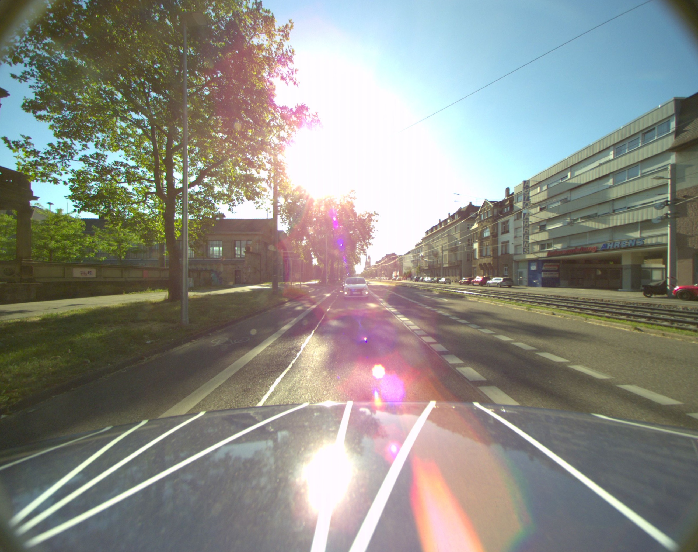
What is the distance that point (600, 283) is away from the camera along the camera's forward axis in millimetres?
33970

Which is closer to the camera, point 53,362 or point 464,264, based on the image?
point 53,362

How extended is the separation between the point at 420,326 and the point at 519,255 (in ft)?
129

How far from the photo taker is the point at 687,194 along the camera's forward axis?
19.2 m

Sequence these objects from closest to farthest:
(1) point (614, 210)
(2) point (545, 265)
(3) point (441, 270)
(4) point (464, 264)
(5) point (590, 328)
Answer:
1. (5) point (590, 328)
2. (1) point (614, 210)
3. (2) point (545, 265)
4. (4) point (464, 264)
5. (3) point (441, 270)

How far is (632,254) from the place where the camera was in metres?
24.6

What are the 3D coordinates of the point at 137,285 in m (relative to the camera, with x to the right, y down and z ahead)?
(-14.07, 0.45, 16.18)

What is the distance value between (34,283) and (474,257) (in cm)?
5910

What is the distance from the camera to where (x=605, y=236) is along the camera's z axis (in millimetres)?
25685

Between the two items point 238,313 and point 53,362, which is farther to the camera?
point 238,313

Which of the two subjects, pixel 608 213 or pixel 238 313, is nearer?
pixel 238 313

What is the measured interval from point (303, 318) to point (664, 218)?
2686cm

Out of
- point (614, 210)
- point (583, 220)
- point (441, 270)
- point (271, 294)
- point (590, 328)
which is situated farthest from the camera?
point (441, 270)

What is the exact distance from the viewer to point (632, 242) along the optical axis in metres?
22.7

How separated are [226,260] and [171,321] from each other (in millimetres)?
32617

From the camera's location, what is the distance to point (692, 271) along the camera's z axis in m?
19.1

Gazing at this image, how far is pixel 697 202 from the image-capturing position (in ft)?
61.3

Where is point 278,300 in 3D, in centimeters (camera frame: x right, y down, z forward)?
(-442, 130, 1506)

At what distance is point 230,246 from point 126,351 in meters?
36.6

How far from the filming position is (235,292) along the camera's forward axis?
1995 centimetres

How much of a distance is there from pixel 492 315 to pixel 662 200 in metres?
25.6

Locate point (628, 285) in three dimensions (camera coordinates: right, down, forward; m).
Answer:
(28.27, 0.70, 24.93)

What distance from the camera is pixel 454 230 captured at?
63838mm
